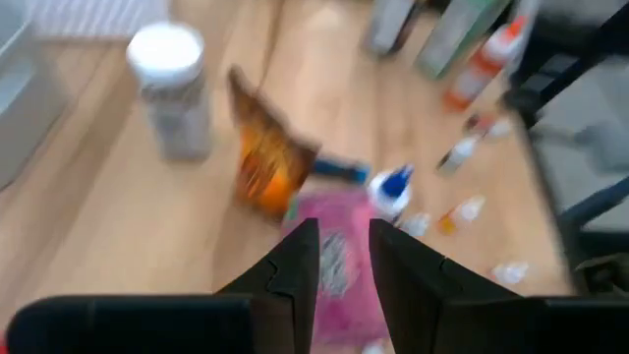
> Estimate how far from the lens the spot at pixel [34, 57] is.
Roughly 24.6 cm.
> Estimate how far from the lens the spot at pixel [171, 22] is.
Roughly 37.2 cm.
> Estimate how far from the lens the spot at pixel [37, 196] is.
Roughly 24.6 cm.
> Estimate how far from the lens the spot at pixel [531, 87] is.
Roughly 60.2 cm.
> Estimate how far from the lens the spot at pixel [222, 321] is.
Roughly 3.5 cm.
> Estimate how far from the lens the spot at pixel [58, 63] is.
Roughly 31.1 cm.
